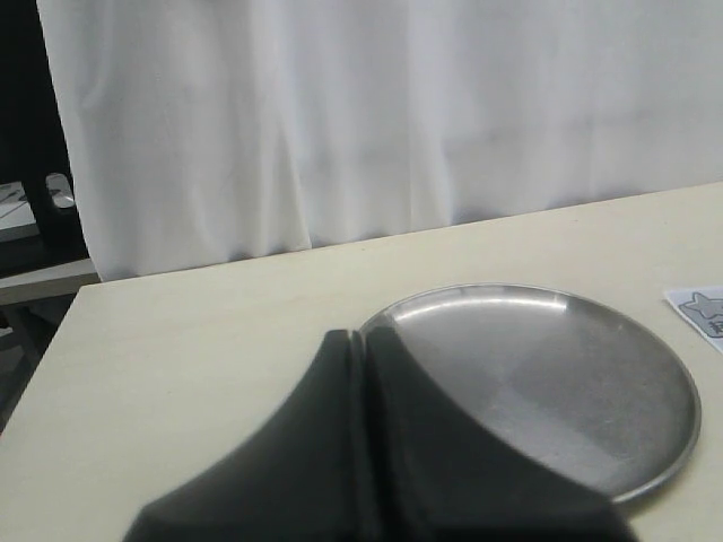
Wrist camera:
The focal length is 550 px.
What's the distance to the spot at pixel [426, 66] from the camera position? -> Roughly 63.0 centimeters
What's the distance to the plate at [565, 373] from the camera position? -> Roughly 42.5 centimeters
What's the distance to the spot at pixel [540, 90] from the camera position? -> Roughly 66.8 centimeters
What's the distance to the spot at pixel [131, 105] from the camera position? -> Roughly 59.1 centimeters
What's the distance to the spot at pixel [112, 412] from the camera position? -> Roughly 44.6 centimeters
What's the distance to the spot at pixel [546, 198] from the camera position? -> Roughly 74.0 centimeters
